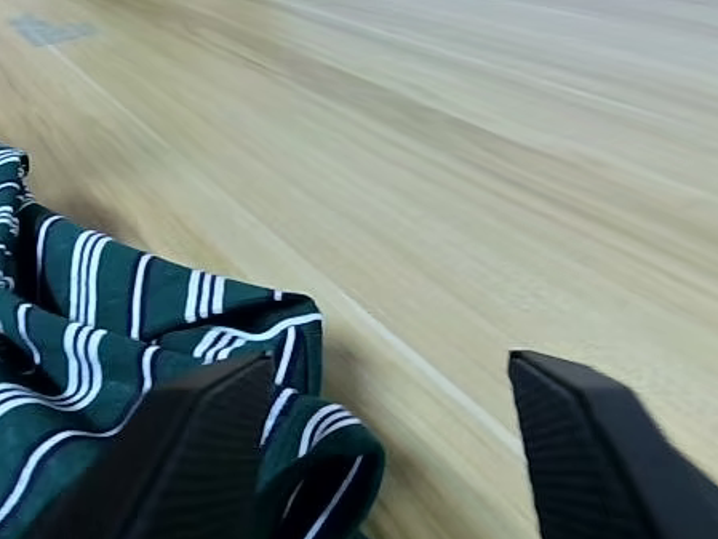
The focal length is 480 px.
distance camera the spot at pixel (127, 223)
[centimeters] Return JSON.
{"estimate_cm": 23.0}
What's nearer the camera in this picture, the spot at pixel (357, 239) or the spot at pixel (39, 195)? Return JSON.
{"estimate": "spot at pixel (357, 239)"}
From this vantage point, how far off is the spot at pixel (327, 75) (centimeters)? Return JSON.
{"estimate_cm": 33.9}
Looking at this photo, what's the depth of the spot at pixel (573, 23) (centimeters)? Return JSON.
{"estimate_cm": 36.6}
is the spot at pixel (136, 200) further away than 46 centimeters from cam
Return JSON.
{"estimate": false}
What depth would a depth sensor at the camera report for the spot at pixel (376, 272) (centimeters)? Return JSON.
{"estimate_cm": 18.7}
